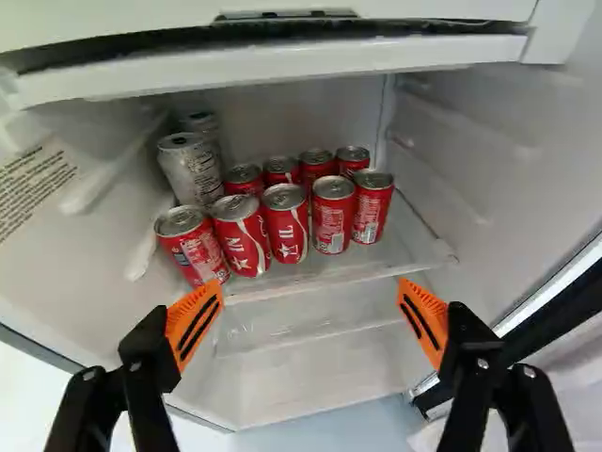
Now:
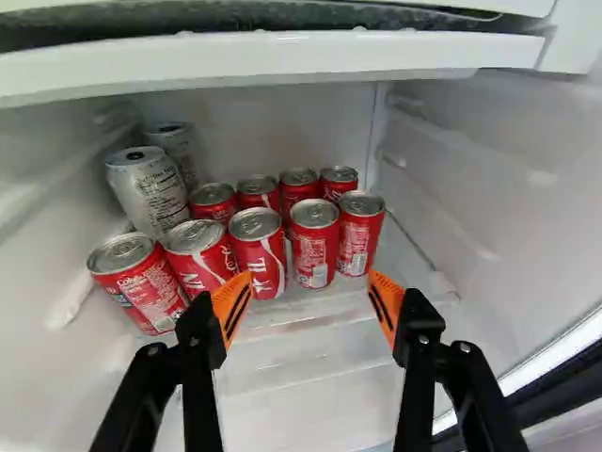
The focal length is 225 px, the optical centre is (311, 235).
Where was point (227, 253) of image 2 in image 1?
[262, 222]
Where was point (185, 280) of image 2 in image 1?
[229, 243]
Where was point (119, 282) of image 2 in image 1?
[182, 243]
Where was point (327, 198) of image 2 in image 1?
[342, 175]
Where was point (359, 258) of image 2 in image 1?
[371, 228]
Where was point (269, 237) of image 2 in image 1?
[297, 208]
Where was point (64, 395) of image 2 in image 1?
hidden
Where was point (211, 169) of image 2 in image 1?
[234, 150]
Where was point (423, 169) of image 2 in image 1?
[429, 147]
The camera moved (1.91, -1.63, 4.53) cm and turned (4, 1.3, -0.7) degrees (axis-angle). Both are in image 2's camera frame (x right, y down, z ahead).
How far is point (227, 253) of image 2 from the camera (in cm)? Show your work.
In image 1: (262, 222)
Lens distortion: small
With the camera's turn undone = (262, 222) rotated by (-4, -1.3, 0.7) degrees = (257, 237)
Parallax in x = 257 - 227 = 30 px
Pixels from centre = 257 - 311 = -54 px
Depth = (focal length * move right - pixels from centre * move ahead) / parallax = (225 * 1.91 - (-54) * 4.53) / 30 = (429.75 - (-244.62)) / 30 = 674.37 / 30 = 22.5 cm
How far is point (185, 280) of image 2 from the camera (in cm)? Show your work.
In image 1: (229, 243)
Lens distortion: small
With the camera's turn undone = (229, 243) rotated by (-4, -1.3, 0.7) degrees = (223, 258)
Parallax in x = 223 - 185 = 38 px
Pixels from centre = 223 - 311 = -88 px
Depth = (focal length * move right - pixels from centre * move ahead) / parallax = (225 * 1.91 - (-88) * 4.53) / 38 = (429.75 - (-398.64)) / 38 = 828.39 / 38 = 21.8 cm
